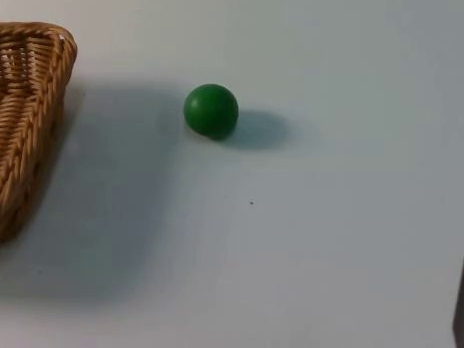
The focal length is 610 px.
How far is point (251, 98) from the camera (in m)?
0.529
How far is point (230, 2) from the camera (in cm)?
61.8
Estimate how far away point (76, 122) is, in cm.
52.1
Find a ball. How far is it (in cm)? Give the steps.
Location: (211, 109)
Endpoints: (184, 101), (236, 119)
Apparent size = sqrt((236 - 184)^2 + (119 - 101)^2) = 55 px
Physical size ≈ 4.4 cm
Distance = focal length * physical size / apparent size = 610 * 4.4 / 55 = 48.8 cm
